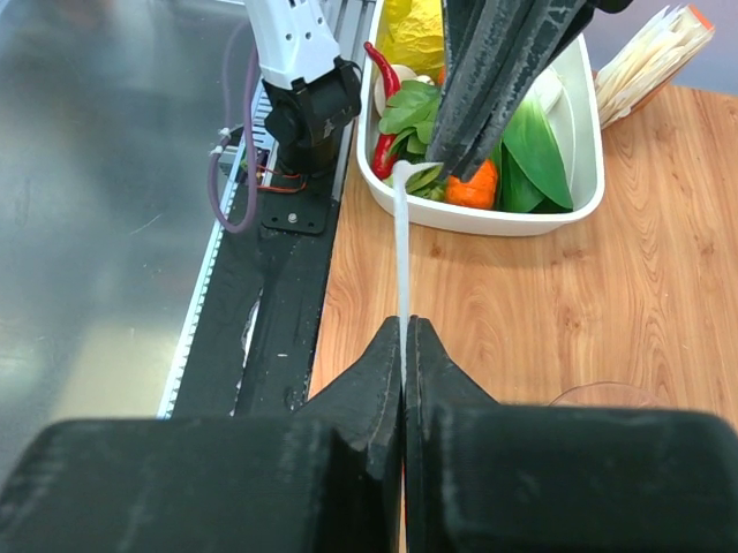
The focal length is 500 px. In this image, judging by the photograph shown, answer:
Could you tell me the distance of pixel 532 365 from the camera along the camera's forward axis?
1.682 ft

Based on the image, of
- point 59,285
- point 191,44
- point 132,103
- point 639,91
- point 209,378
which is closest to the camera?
point 209,378

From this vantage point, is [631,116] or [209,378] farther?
[631,116]

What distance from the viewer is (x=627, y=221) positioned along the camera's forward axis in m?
0.60

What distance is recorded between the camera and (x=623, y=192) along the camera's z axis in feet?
2.03

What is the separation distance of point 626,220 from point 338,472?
2.145 ft

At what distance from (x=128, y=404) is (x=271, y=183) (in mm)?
271

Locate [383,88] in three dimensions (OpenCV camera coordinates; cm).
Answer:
(1.8, -22.2, 58.0)

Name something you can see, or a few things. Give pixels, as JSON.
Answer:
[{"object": "filter", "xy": [401, 254]}]

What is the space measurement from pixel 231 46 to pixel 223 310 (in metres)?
0.38

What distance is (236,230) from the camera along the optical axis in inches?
21.67

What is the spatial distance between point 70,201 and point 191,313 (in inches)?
7.61

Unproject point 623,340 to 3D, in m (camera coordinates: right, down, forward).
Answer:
(0.284, 0.072, 0.531)

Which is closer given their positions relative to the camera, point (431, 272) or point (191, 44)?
point (431, 272)

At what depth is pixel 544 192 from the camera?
50.7cm

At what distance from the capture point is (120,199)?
1.840 feet

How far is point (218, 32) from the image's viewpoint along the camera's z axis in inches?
26.90

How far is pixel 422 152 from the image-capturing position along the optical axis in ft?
1.76
